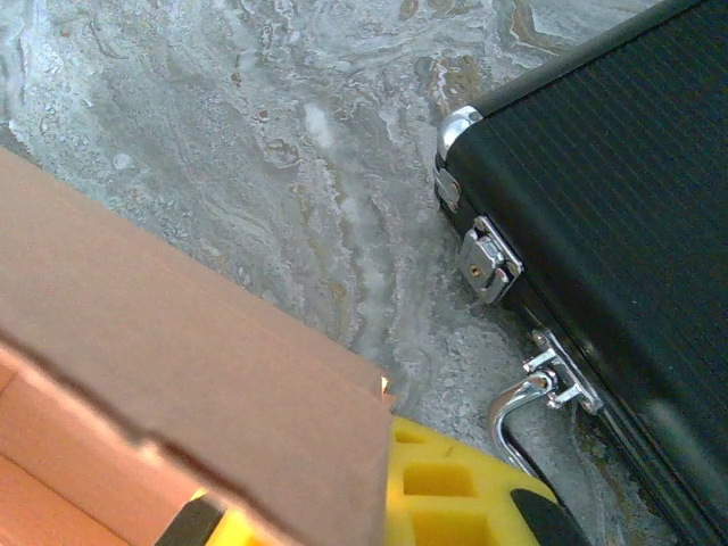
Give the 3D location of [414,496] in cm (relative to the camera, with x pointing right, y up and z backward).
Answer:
(0.7, -3.2, -6.3)

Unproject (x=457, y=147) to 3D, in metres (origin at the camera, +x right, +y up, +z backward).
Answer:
(0.034, 0.046, -0.162)

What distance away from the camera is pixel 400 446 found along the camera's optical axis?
0.254 ft

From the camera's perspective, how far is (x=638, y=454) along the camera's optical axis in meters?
0.146

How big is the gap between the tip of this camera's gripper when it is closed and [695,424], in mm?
96

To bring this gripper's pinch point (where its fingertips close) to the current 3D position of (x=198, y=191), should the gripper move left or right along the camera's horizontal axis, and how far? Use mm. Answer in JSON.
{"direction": "left", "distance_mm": 92}

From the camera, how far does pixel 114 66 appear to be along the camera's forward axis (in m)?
0.278

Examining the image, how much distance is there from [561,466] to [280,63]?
0.849ft

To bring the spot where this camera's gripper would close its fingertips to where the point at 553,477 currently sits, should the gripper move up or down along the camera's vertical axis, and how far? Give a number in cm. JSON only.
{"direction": "down", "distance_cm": 4.6}

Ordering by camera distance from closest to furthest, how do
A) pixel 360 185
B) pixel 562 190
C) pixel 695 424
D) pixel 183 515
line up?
pixel 183 515 → pixel 695 424 → pixel 562 190 → pixel 360 185

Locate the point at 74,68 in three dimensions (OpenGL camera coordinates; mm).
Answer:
(-186, 131, -281)

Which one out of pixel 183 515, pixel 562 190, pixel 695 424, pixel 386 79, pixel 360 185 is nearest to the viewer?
pixel 183 515

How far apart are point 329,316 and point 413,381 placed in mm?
49

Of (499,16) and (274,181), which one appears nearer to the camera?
(274,181)

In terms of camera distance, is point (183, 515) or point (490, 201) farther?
point (490, 201)

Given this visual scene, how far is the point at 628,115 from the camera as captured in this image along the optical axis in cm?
15.7

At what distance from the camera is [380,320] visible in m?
0.206

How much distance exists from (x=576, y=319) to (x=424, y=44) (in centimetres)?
19.4

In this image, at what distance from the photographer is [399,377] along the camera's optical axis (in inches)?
7.71

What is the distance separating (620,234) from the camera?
0.468 feet

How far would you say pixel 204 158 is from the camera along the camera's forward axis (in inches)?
9.73

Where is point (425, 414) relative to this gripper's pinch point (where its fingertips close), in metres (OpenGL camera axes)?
(0.025, -0.025, -0.096)

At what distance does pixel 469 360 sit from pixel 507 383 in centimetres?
1.9

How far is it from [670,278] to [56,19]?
38.6 cm

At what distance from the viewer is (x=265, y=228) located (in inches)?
8.99

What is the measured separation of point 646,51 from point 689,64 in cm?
1.5

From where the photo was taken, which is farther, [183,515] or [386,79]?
[386,79]
